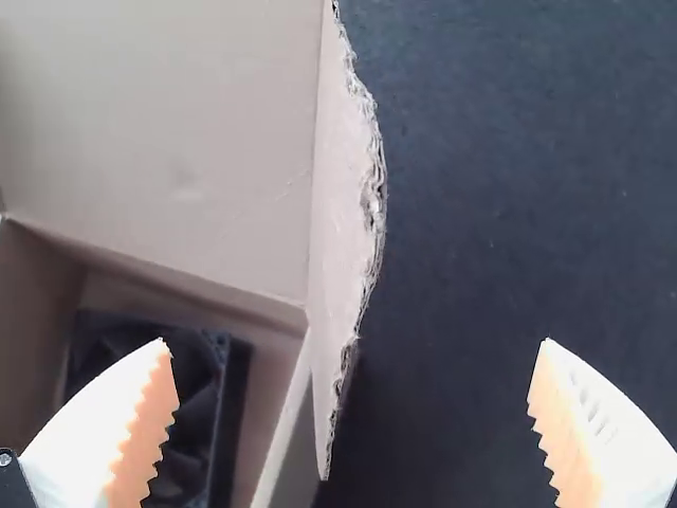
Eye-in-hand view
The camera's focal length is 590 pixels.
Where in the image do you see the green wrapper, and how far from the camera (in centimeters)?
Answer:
This photo doesn't show any green wrapper.
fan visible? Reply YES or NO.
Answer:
YES
